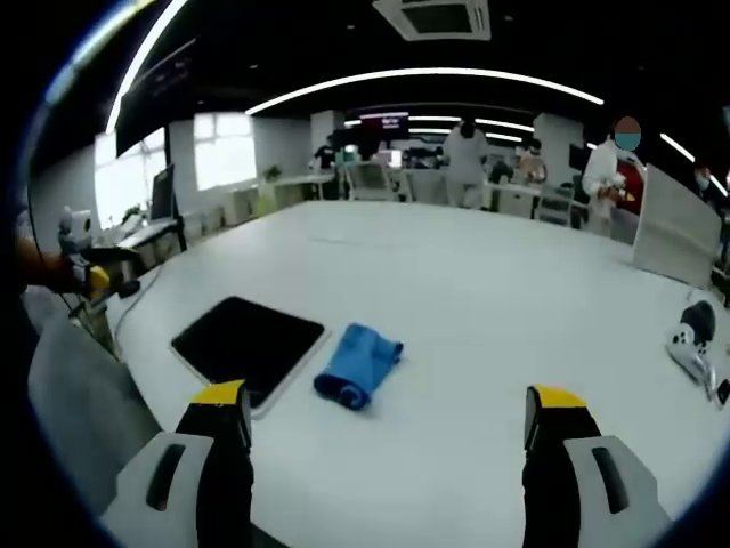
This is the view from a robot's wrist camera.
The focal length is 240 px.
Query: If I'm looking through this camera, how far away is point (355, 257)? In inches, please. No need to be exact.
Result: 22 in
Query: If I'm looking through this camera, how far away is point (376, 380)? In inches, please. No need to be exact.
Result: 9 in
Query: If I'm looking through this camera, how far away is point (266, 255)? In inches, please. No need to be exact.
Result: 23 in
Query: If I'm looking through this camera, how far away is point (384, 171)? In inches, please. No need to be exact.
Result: 79 in
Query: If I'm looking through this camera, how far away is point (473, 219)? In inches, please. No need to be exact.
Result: 35 in
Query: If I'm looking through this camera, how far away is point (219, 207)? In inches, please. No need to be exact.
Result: 160 in
